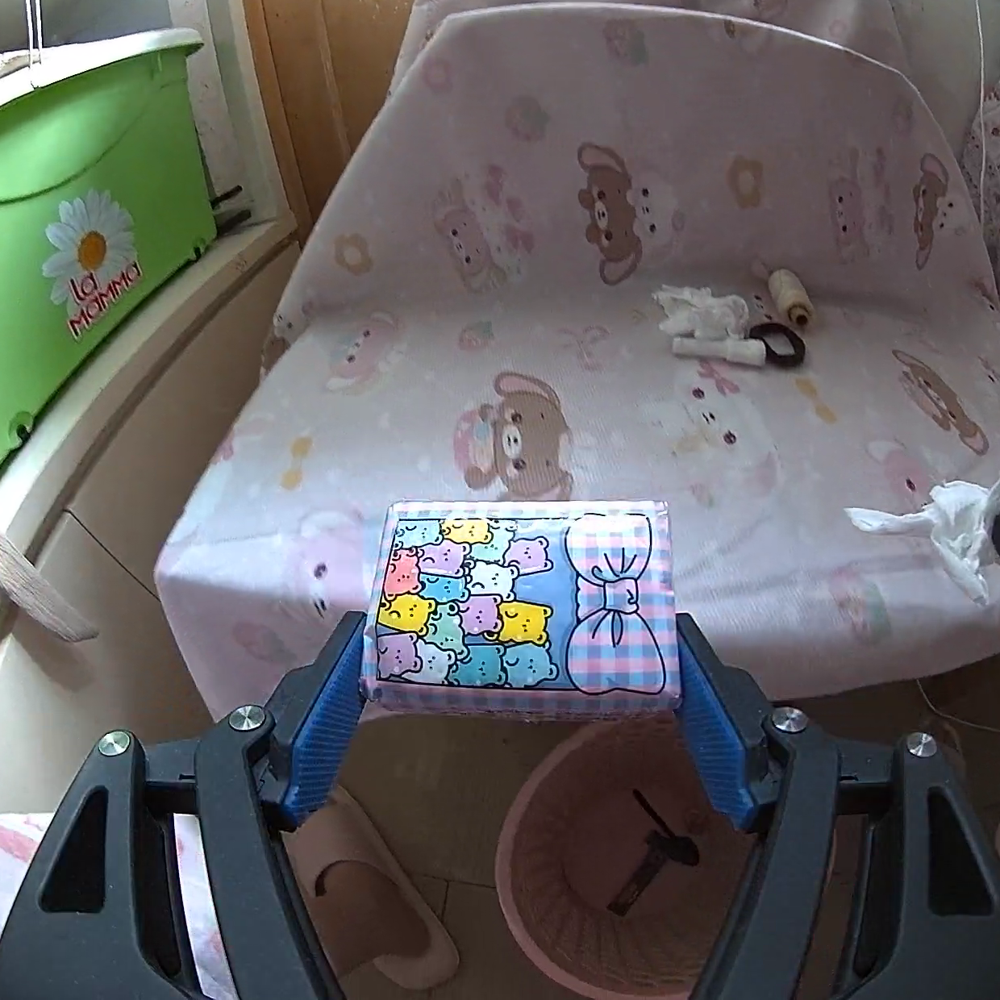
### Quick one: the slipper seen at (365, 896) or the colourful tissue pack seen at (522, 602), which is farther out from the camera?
the slipper

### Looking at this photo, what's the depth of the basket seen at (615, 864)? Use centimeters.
39.3 centimeters

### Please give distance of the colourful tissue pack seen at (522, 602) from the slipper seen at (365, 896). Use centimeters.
43.9 centimeters

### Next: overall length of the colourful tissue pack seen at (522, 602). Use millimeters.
69 millimeters

